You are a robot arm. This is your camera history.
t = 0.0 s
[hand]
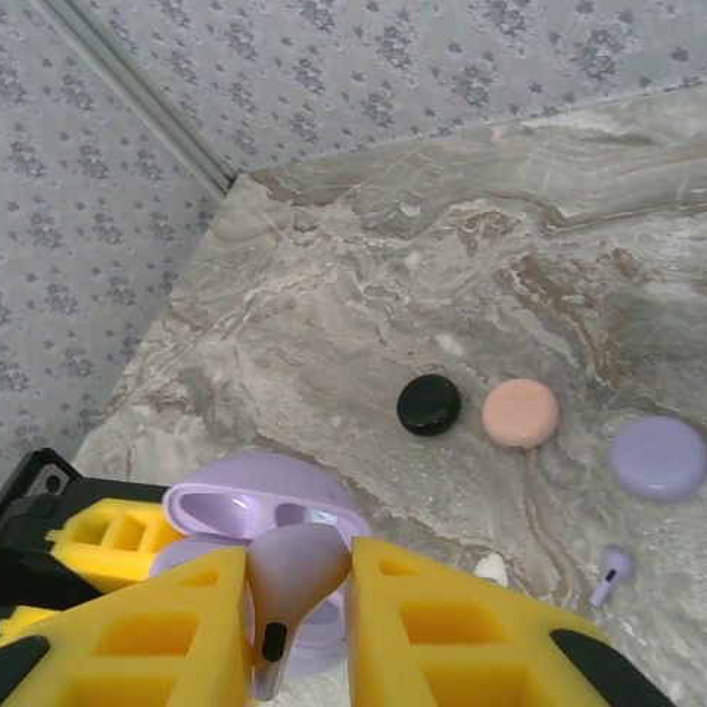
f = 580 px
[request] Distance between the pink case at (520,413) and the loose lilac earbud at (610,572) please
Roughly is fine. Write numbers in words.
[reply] one hundred seven millimetres
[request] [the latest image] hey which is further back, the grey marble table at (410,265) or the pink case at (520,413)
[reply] the grey marble table
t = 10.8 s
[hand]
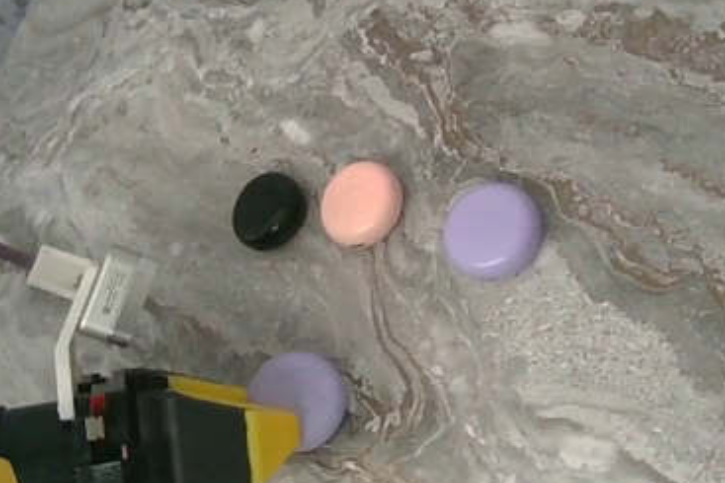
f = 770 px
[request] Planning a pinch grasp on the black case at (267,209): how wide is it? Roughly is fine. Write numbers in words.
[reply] forty-nine millimetres
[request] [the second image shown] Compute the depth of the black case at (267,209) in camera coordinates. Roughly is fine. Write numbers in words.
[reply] four hundred fifty-six millimetres
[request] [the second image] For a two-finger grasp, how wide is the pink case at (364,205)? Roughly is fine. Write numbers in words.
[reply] forty-nine millimetres
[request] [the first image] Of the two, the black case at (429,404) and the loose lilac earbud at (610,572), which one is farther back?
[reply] the black case
